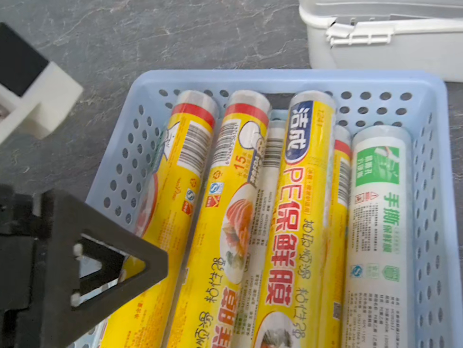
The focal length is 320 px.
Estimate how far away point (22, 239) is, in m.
0.131
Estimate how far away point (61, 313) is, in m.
0.142
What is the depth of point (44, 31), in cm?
49.8
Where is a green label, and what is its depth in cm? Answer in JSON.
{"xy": [376, 160], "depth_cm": 25.5}
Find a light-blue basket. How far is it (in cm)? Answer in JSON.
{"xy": [379, 97], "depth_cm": 25.5}
